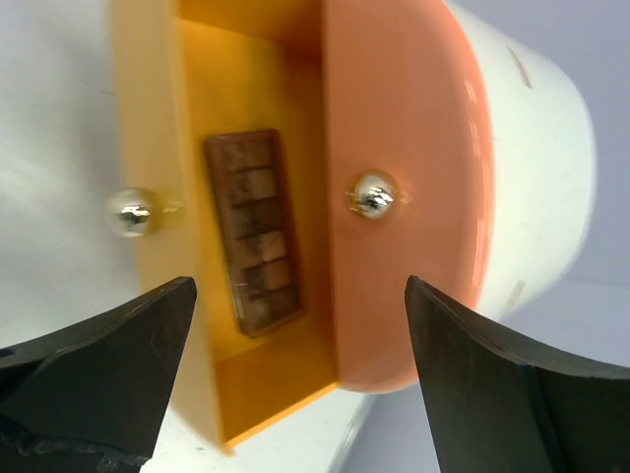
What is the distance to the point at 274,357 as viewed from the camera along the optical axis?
24.3cm

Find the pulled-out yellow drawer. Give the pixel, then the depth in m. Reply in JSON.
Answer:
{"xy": [197, 99], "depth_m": 0.224}

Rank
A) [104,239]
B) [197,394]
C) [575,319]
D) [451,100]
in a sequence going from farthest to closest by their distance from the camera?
[575,319], [104,239], [197,394], [451,100]

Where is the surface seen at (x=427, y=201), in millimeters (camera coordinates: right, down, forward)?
(47, -17, 162)

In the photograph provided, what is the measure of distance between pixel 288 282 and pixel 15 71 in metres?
0.226

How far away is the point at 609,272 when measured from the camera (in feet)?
1.547

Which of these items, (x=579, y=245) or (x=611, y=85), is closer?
(x=579, y=245)

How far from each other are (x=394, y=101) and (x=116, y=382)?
0.146 meters

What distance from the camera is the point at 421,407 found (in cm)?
52.8

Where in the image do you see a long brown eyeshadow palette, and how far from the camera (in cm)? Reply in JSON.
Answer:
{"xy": [253, 232], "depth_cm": 25.2}

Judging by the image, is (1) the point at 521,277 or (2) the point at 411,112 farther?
(1) the point at 521,277

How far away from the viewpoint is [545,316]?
0.513 m

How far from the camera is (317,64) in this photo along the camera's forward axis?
10.79 inches

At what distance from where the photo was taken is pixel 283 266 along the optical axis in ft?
0.886

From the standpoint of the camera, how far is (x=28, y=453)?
67 millimetres

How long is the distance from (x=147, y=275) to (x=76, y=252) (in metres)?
0.122

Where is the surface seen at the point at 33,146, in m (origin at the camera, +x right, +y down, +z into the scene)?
(-0.190, -0.065, 0.257)

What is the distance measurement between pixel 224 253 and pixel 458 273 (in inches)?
5.69

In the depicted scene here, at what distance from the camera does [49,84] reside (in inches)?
10.21
